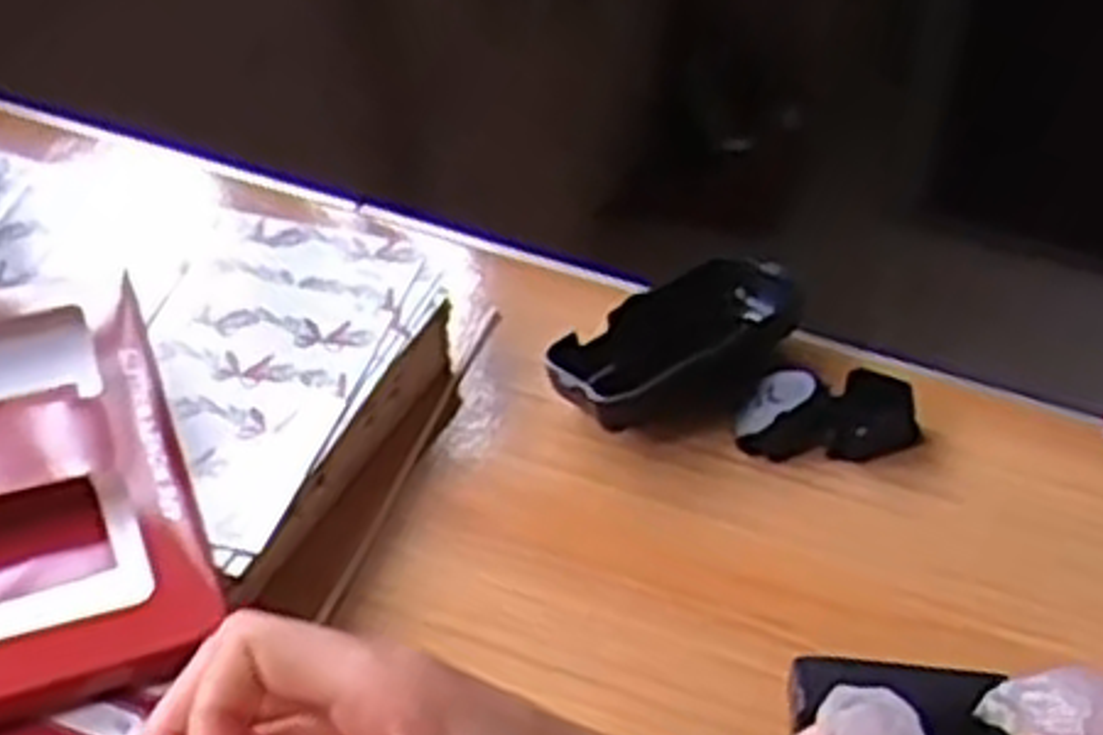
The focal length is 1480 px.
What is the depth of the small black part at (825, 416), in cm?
58.7
